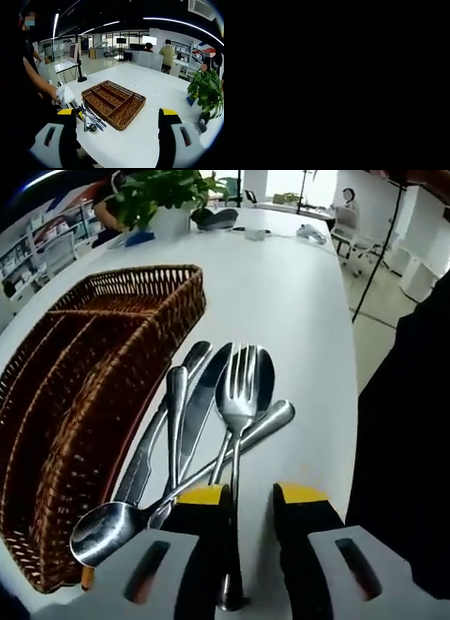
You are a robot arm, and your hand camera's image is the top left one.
Query: Does the spot at [119, 100] or the spot at [77, 88] sit farther from the camera?
Result: the spot at [77, 88]
Query: how much behind the spot at [89, 75] is the spot at [109, 65]
Report lengths in centimeters. Roughly is fine. Write numbers in words.
Result: two hundred ninety-two centimetres
Query: Distance of the spot at [88, 84] relative to the spot at [83, 33] (centimeters)? Roughly is fine. Write numbers in words.
Result: six hundred forty-eight centimetres
Query: What's the camera's distance to the spot at [88, 84] (centimeters)? Roughly is fine. Write numbers in words.
Result: sixty-six centimetres
Query: Estimate the distance from the camera to the spot at [83, 33]. Report lengths in centimeters. Roughly is fine. Write numbers in words.
Result: five hundred eighteen centimetres
Query: camera to the spot at [122, 79] distance pls
Report lengths in centimeters. Roughly is fine. Write numbers in words.
Result: seventy-seven centimetres
Query: I need the actual distance from the spot at [122, 79] to the spot at [119, 100], not the on-screen one. Report lengths in centimeters. Roughly is fine. Write numbers in words.
Result: thirty-three centimetres
